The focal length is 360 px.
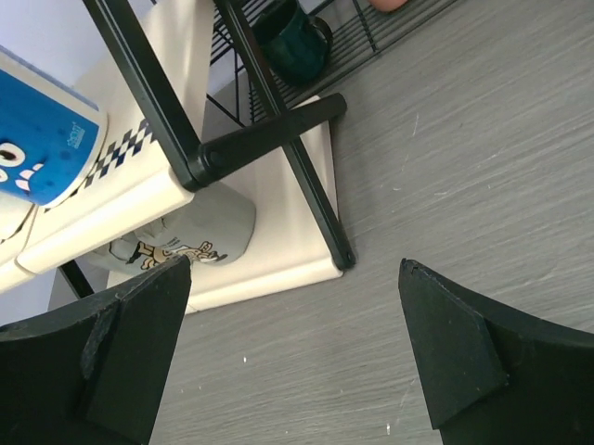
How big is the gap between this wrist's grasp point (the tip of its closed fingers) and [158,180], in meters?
0.127

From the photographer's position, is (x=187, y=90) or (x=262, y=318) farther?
(x=262, y=318)

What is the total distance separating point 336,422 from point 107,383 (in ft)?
1.009

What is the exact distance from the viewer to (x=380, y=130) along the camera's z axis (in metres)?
0.434

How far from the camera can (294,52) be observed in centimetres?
48.4

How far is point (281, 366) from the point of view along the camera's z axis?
1.305ft

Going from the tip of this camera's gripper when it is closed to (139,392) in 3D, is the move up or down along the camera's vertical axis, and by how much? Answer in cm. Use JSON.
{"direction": "down", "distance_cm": 3.1}

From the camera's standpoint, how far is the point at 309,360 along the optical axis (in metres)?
0.381

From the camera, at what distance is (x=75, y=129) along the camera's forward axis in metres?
0.308

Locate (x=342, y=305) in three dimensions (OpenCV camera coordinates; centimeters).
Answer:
(4.7, 8.7, 38.1)

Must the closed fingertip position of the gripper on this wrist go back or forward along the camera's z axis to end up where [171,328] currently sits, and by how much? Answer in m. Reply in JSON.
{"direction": "back", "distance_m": 0.022}

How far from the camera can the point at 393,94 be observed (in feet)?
1.450

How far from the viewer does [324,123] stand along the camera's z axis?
0.467 metres

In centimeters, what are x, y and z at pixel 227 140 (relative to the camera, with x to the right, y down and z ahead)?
(-4.8, -5.5, 24.6)

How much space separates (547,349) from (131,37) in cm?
25.2

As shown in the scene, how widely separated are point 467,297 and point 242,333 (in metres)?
0.384

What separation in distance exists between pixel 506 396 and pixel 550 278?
0.866 feet

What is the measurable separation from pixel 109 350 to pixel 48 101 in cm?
29.5

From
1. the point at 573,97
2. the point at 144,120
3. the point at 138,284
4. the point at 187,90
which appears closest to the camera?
the point at 138,284

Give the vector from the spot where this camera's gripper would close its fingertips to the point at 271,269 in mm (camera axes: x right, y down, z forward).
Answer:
(-28, 37, 271)

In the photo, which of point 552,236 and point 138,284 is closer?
point 138,284

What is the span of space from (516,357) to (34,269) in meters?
0.392

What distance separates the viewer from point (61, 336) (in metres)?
0.069

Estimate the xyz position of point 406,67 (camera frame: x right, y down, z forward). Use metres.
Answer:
(0.133, -0.191, 0.445)

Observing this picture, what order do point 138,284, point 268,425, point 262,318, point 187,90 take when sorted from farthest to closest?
point 262,318
point 268,425
point 187,90
point 138,284

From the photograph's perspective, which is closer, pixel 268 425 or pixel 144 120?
pixel 144 120

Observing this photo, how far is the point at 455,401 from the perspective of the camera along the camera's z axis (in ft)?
0.310
